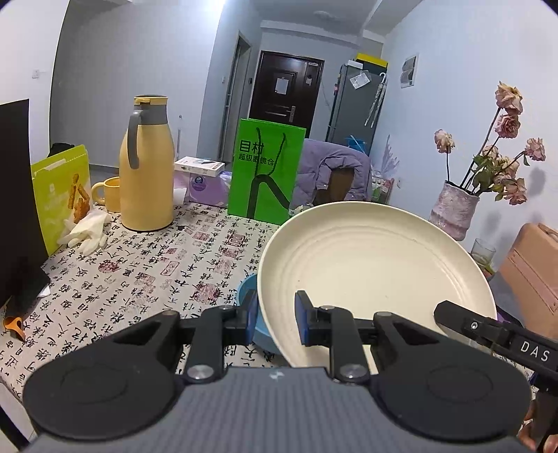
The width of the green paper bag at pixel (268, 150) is 17.4 cm.
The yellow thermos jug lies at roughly 49.8 cm from the camera.
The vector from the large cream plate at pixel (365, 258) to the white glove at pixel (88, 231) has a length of 56.1 cm.
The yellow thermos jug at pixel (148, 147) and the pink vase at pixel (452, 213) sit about 81.3 cm from each other.
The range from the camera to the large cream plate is 21.6 cm.
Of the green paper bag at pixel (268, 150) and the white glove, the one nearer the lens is the white glove.
